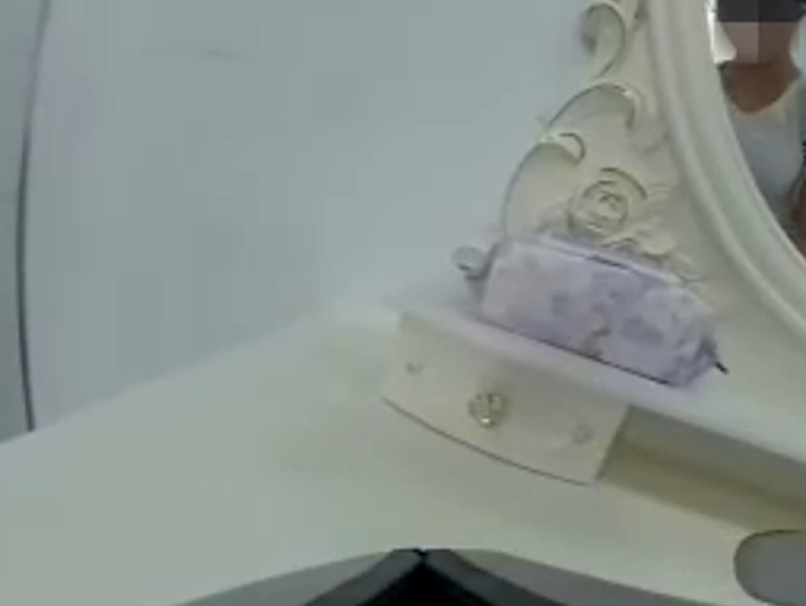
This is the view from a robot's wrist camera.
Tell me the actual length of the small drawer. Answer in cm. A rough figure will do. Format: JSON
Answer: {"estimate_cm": 16}
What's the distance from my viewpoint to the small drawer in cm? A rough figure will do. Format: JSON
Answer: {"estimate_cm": 32}
